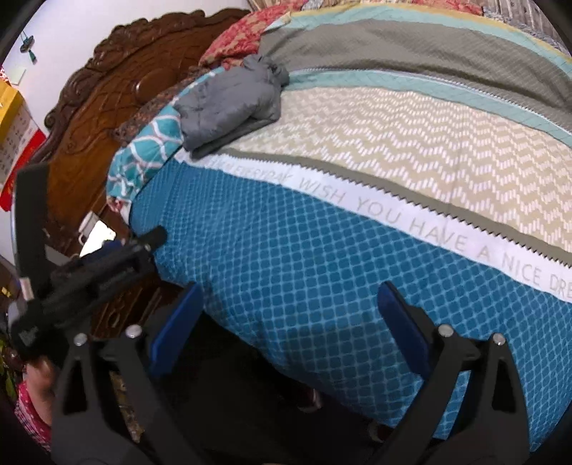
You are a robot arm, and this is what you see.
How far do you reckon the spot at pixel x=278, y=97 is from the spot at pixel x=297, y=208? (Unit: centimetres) They're about 33.4cm apart.
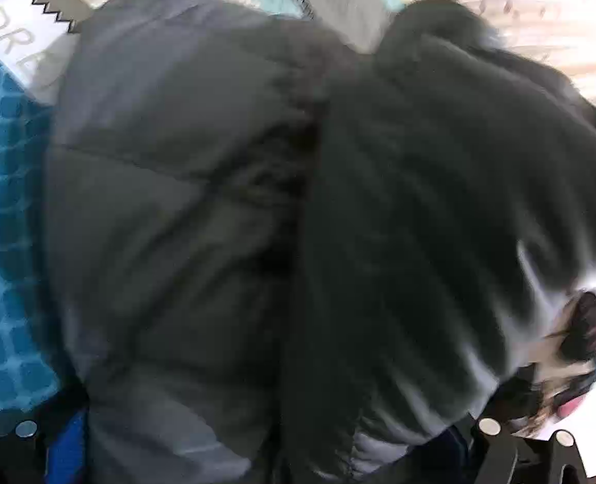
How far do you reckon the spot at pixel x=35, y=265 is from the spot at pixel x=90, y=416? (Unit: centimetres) They're about 4.9cm apart.
